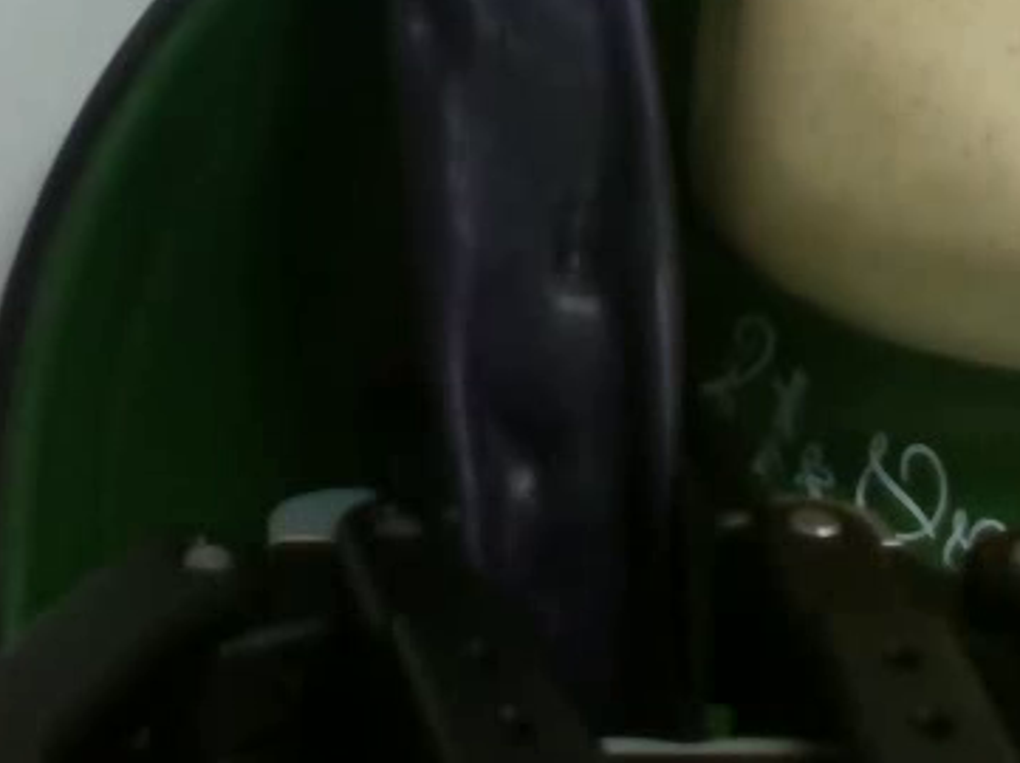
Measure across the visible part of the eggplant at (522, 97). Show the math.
Actual size ≈ 2.4 cm
Edge pixels: (403, 110), (656, 83)
Apparent size = √((656 − 403)² + (110 − 83)²) = 254 px
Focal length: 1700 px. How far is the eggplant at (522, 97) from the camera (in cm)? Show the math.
Distance = focal length × actual size ÷ apparent size = 1700 × 2.4 ÷ 254 = 16.1 cm
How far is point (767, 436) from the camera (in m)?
0.22
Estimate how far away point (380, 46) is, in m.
0.22
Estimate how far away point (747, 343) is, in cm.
22.1
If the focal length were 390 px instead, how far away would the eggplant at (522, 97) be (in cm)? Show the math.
Distance = focal length × actual size ÷ apparent size = 390 × 2.4 ÷ 254 = 3.7 cm
